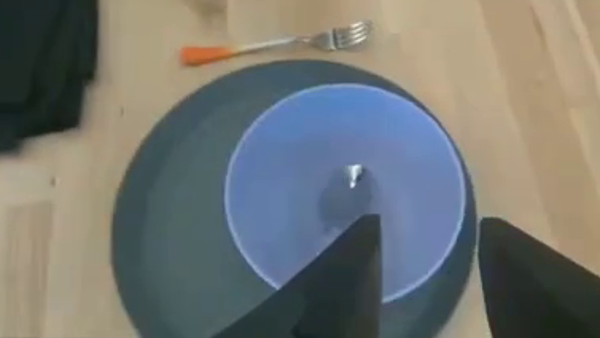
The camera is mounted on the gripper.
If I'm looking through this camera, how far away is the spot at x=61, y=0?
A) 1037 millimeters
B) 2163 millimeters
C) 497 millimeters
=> C
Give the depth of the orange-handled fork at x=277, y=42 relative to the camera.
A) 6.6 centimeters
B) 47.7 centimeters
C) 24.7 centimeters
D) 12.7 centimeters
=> B
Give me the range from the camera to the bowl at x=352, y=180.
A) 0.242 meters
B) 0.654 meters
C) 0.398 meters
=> C
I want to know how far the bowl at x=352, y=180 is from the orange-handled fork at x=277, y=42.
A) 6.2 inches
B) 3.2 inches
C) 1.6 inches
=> A
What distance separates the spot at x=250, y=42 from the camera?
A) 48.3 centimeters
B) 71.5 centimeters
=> A
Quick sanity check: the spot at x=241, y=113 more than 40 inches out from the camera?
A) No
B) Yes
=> A
